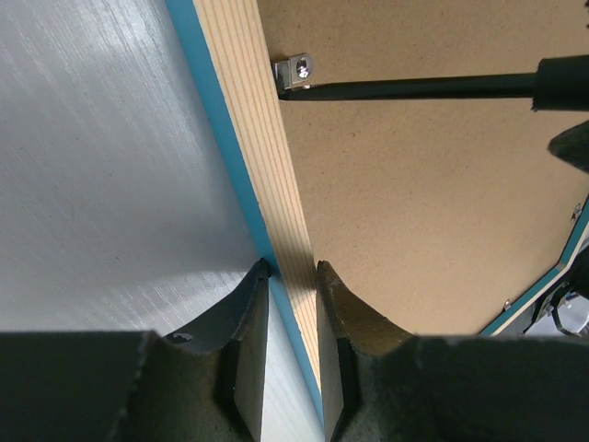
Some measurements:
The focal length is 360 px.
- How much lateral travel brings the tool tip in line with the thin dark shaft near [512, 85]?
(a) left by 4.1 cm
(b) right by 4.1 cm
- b
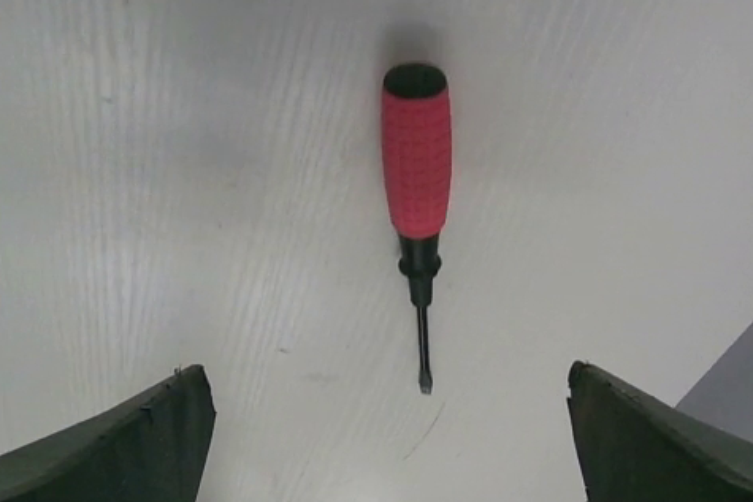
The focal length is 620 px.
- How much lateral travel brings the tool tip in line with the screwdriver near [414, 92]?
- Right by 0.6 cm
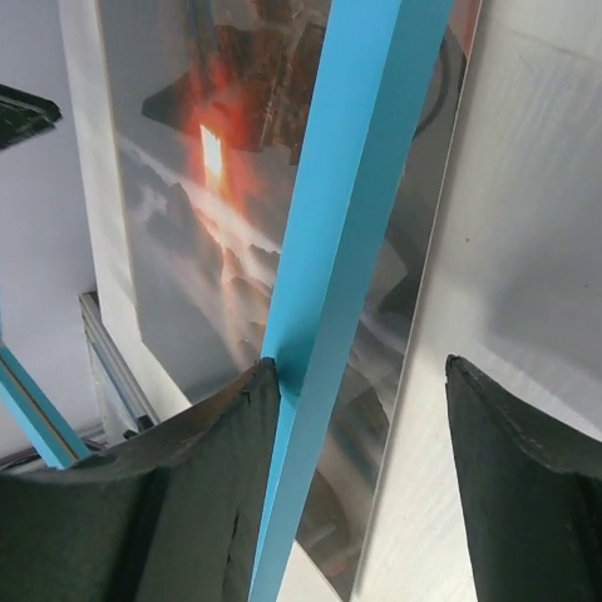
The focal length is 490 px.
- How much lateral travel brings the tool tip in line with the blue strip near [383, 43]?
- Right by 0.4 cm
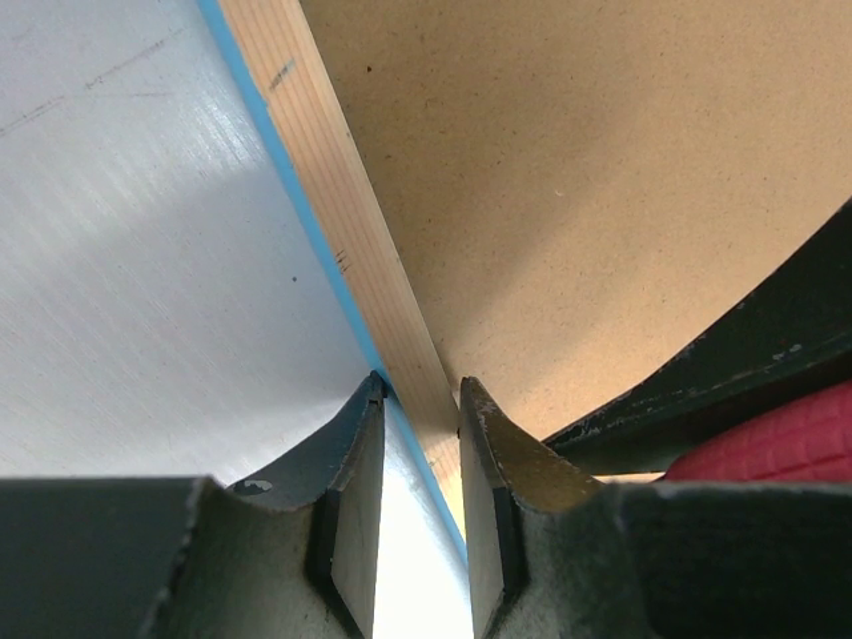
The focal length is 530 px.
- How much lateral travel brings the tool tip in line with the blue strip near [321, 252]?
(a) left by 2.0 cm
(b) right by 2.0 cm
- a
